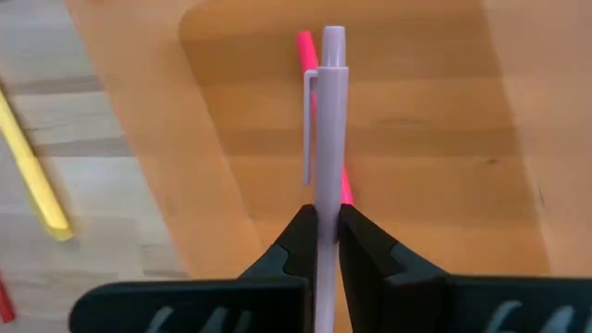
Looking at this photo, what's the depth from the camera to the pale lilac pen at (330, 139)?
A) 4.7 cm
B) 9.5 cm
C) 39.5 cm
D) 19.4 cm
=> B) 9.5 cm
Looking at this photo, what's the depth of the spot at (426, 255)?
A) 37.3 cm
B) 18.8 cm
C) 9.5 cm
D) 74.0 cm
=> B) 18.8 cm
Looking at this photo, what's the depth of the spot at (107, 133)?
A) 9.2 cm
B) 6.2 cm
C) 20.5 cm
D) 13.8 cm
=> C) 20.5 cm
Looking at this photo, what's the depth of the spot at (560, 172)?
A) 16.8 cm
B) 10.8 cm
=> A) 16.8 cm
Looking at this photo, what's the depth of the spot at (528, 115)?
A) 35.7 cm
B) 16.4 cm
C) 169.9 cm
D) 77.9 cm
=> B) 16.4 cm
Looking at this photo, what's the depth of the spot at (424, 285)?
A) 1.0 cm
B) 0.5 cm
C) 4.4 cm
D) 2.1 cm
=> C) 4.4 cm
